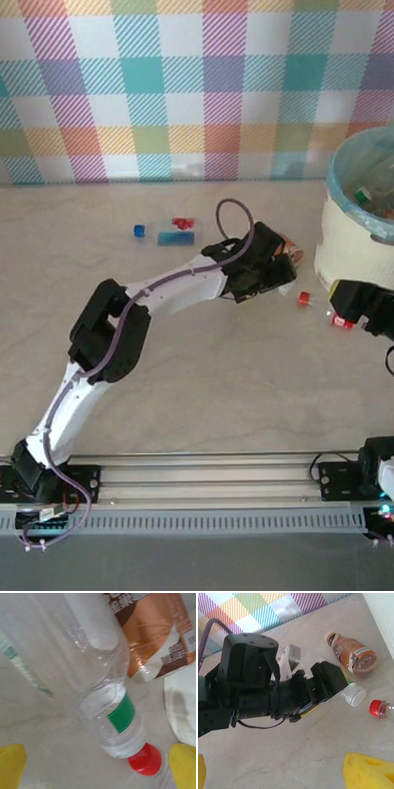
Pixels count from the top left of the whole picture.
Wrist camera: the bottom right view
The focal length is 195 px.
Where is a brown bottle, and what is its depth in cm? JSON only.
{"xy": [353, 656], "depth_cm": 38.6}
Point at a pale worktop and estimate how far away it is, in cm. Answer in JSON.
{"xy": [312, 768], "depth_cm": 39.2}
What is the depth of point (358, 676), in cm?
42.6
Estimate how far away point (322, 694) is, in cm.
29.8
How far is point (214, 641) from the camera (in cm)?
90.9
